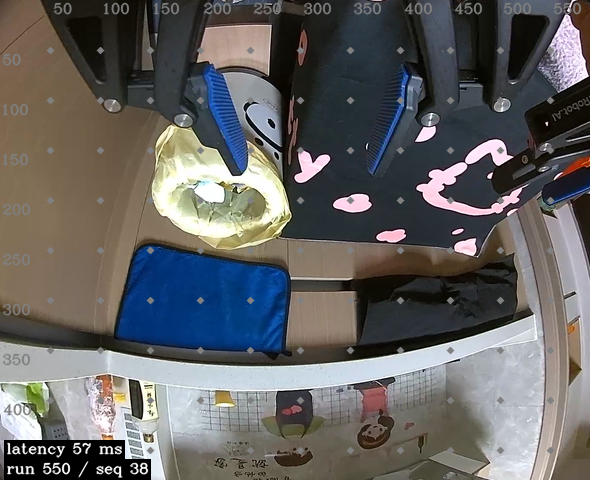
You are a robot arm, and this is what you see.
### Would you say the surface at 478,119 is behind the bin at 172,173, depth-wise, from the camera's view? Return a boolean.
false

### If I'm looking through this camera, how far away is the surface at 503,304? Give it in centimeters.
approx. 62.7 cm

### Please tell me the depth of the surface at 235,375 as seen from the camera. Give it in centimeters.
approx. 44.1 cm

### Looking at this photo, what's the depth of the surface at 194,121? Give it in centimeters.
approx. 7.6 cm

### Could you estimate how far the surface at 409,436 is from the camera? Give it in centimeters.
approx. 93.1 cm

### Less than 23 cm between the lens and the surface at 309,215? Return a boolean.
false

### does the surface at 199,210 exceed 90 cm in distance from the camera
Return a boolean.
false

